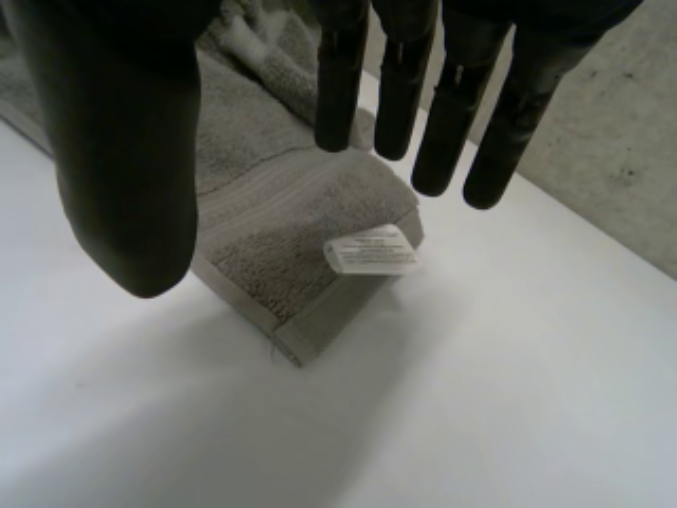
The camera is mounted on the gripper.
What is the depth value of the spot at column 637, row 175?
approx. 52.2cm
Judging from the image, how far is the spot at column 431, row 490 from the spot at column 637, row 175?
approx. 54.0cm
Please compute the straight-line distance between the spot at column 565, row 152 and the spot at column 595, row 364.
approx. 39.8cm
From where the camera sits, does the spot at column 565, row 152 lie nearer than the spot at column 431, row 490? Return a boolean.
false
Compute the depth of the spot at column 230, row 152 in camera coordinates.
approx. 24.2cm
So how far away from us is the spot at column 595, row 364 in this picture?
approx. 25.9cm
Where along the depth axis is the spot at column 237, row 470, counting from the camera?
approx. 12.4cm
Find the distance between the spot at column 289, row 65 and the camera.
approx. 28.5cm
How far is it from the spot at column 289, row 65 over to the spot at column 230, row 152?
approx. 8.7cm
